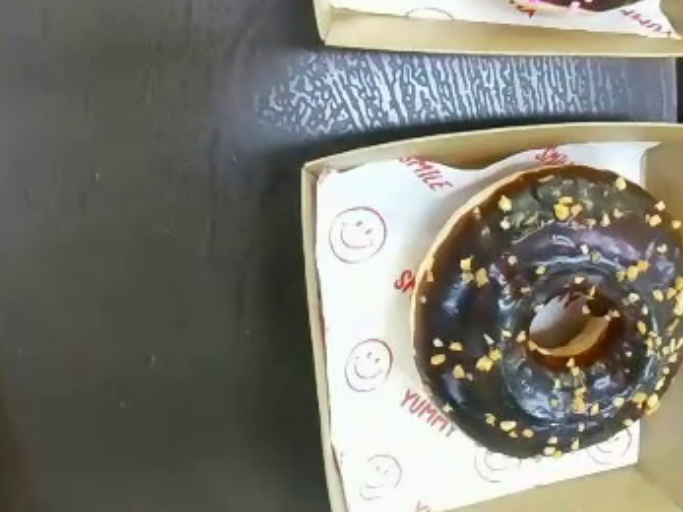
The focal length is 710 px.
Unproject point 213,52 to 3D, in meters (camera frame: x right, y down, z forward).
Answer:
(-0.039, -0.062, 0.207)

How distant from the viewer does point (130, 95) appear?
8.15 inches

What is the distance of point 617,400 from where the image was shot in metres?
0.206

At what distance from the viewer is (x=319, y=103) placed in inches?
8.43

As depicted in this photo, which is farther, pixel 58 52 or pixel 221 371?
pixel 221 371

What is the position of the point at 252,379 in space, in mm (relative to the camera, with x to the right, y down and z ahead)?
(-30, 40, 232)

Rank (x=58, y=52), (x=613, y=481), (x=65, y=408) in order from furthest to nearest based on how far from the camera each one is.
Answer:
1. (x=613, y=481)
2. (x=65, y=408)
3. (x=58, y=52)

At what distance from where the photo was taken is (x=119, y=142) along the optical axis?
21.0cm

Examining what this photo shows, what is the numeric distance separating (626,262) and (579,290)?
0.65 inches

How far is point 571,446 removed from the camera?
21.2 cm

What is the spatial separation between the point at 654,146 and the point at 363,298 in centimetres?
10.9

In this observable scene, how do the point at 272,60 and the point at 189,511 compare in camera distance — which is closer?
the point at 272,60

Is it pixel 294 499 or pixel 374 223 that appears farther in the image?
pixel 294 499

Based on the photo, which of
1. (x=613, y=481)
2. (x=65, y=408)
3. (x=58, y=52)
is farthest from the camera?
(x=613, y=481)

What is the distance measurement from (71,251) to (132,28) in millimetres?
71

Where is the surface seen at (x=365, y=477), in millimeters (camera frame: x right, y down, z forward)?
(8, 75, 235)

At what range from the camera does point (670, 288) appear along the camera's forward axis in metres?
0.198

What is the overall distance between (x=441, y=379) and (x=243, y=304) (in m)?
0.068

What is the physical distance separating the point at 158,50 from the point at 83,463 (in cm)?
14.1

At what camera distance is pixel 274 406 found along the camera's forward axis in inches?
9.26

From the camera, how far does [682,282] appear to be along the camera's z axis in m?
0.199

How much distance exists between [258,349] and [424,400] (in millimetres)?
58

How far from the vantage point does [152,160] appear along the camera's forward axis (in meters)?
0.212
